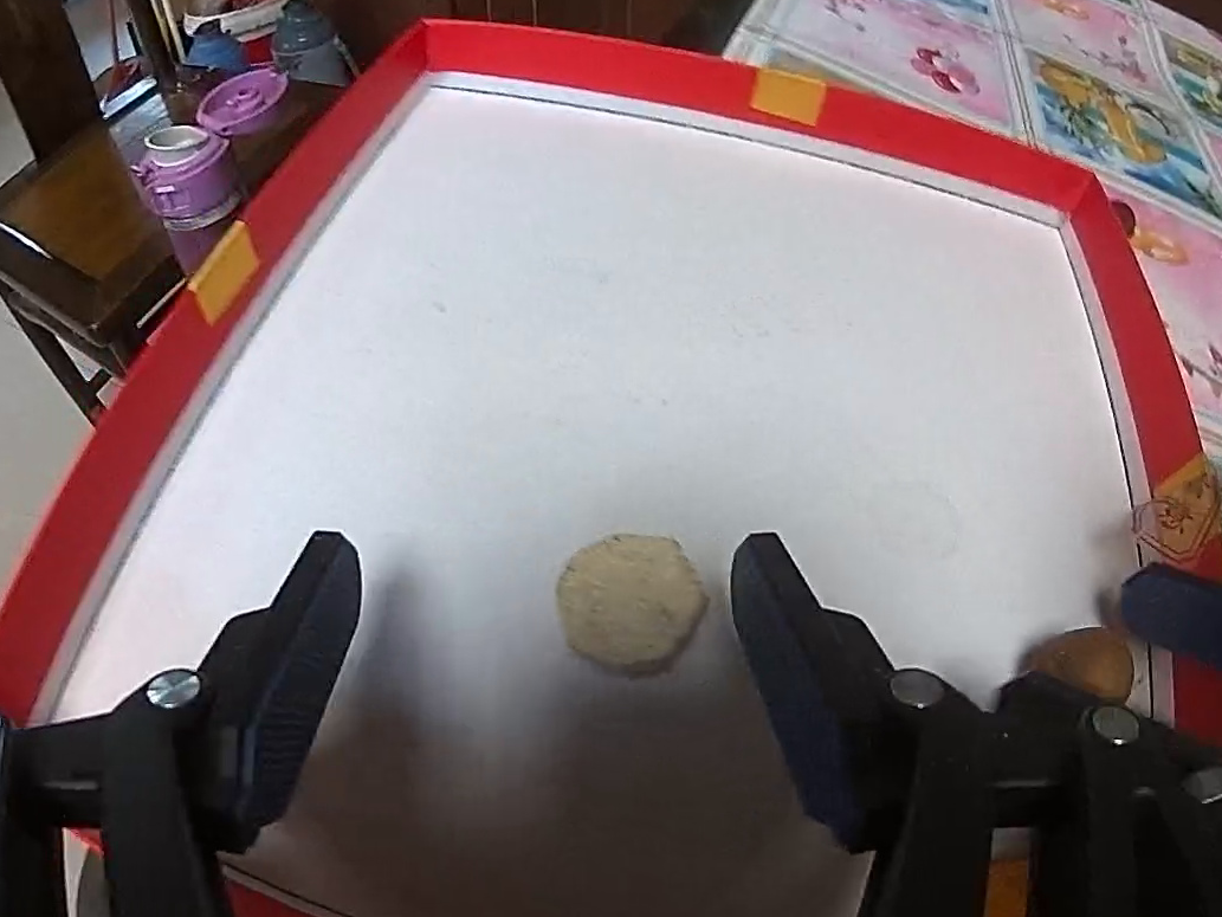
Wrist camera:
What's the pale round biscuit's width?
about 0.027 meters
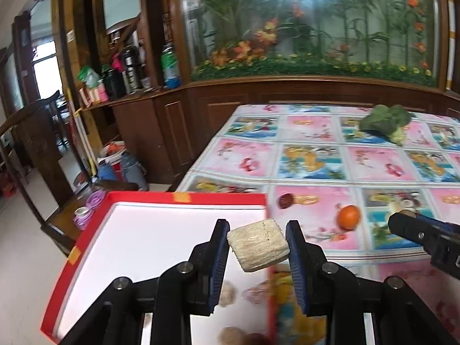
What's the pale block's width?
about 0.026 meters
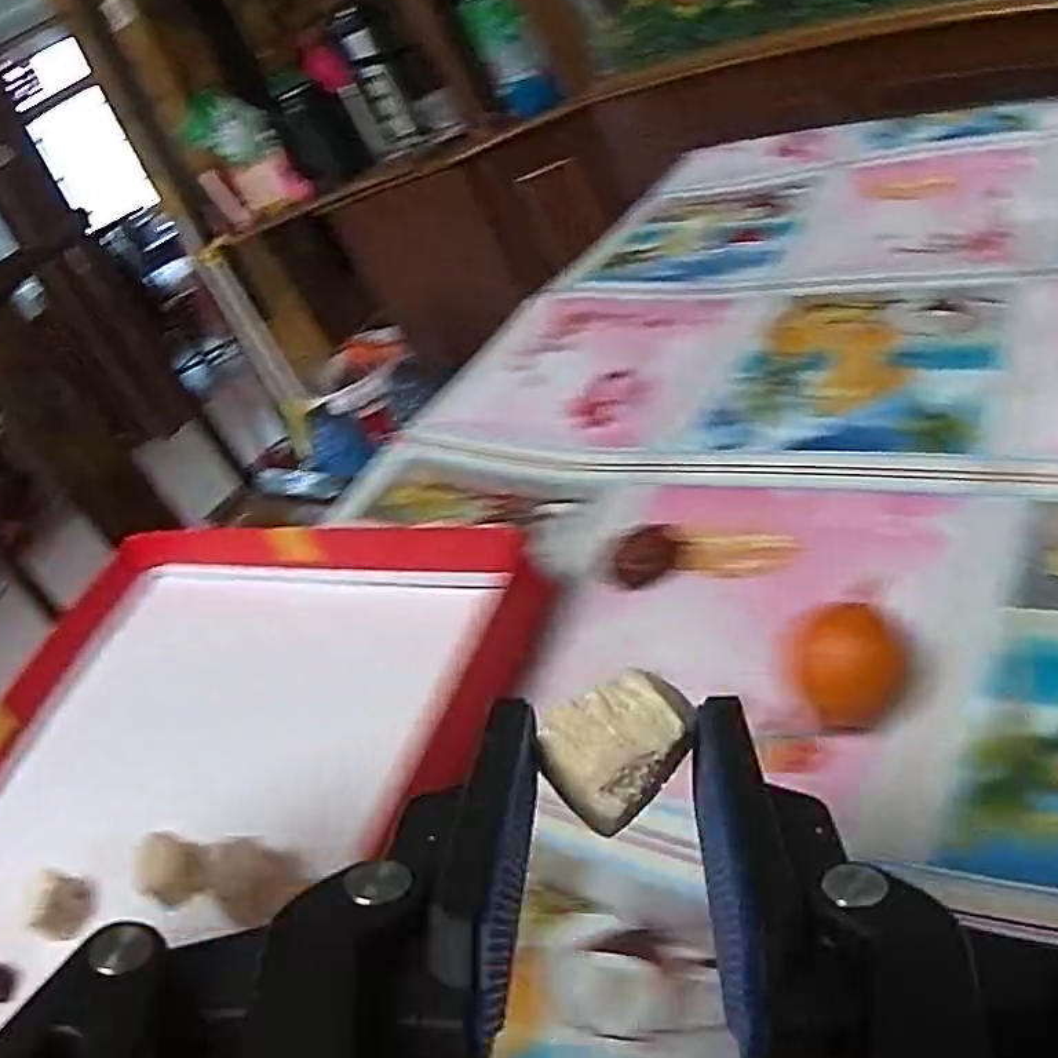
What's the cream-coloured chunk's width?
about 0.022 meters
